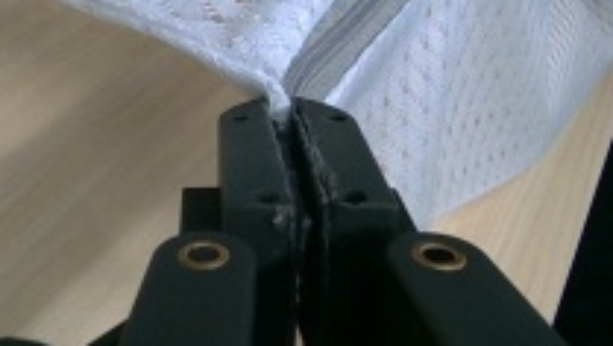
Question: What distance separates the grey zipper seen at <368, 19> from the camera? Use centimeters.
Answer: 16.5 cm, roughly.

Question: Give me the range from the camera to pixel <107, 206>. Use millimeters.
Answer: Roughly 154 mm from the viewpoint.

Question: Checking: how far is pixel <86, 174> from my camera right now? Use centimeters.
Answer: About 15.4 cm from the camera.

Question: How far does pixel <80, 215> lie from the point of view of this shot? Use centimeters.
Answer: It's 15.0 cm away.

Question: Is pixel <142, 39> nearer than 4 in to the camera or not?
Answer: No.

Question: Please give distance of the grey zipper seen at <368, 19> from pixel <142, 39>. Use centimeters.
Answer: Looks like 6.3 cm.

